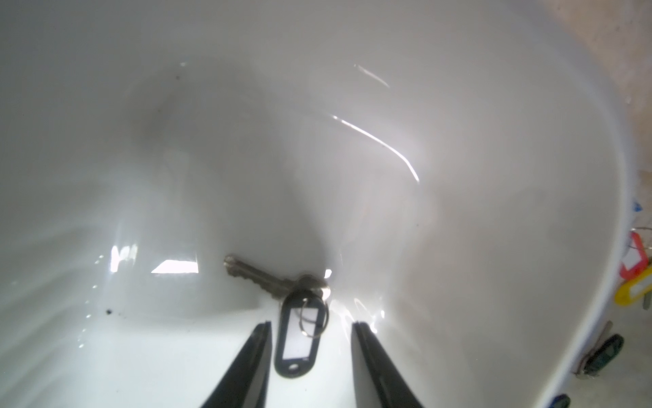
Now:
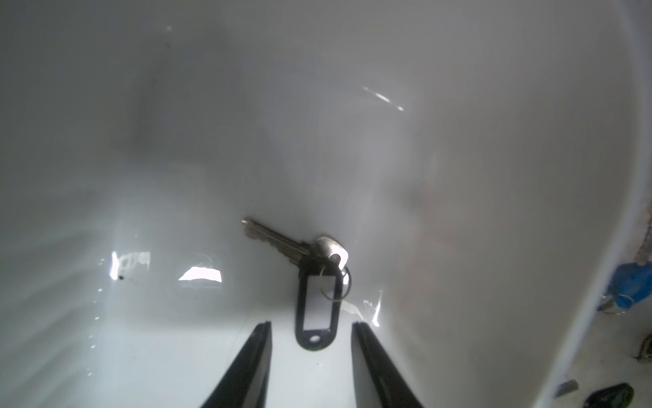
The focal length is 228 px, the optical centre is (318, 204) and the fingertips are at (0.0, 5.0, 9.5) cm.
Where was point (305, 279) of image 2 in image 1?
[287, 312]
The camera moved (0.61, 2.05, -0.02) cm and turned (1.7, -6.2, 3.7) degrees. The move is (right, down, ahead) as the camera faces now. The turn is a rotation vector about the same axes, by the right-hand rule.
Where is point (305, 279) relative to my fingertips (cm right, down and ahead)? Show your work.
Same point in image 1: (287, 312)
Lens distortion: small
Without the rotation = (287, 312) rotated by (-1.7, 6.2, -3.7) degrees = (319, 321)
Parallax in y = 321 - 279 = 42 px
Pixels from centre = 321 - 204 = 117 px
Depth = (focal length * move down - pixels from centre * move ahead) / parallax = (228 * 2.05 - 117 * (-0.02)) / 42 = (467.4 - (-2.34)) / 42 = 469.74 / 42 = 11.2 cm
Right of the camera ≈ -0.6 cm
Down from the camera ≈ 3.5 cm
Offset = (right, down, depth) - fingertips = (-0.6, 3.5, 11.2) - (0.0, 5.0, 9.5) = (-0.6, -1.5, 1.7) cm
Between the fingers? no
